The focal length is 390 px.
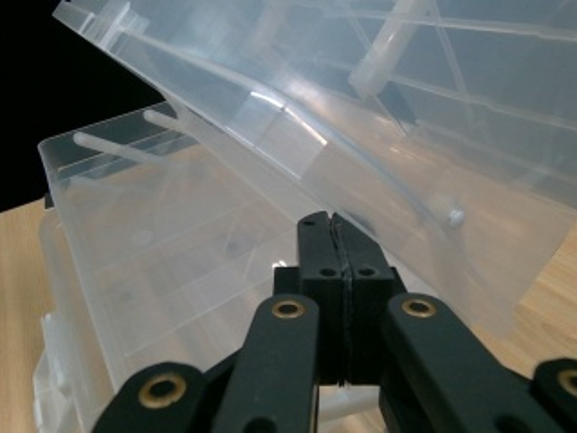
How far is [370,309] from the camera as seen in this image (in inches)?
3.05

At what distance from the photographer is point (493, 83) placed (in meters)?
0.11

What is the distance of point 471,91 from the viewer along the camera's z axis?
107mm

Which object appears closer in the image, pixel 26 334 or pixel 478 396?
pixel 478 396

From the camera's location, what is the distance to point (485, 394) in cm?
5.0

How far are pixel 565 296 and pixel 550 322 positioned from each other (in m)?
0.04

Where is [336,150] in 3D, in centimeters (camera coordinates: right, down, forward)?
(1.1, -1.6, 9.3)

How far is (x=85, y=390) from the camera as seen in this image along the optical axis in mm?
223

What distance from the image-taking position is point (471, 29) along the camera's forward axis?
9.5 cm

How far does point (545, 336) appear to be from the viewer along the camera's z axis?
1.031 ft

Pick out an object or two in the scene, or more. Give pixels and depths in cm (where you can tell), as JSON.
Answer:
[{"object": "tilted lid", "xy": [421, 116], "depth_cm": 10.6}, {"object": "open box", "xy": [141, 251]}]

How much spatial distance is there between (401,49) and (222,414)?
8.9 centimetres

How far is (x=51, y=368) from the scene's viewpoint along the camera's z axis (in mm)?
230

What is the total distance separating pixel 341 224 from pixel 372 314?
0.101 feet

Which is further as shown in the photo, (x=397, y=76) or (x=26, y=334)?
(x=26, y=334)

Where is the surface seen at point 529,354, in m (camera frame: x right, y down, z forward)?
(0.191, 0.109, 0.303)

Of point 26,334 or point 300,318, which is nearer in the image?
point 300,318
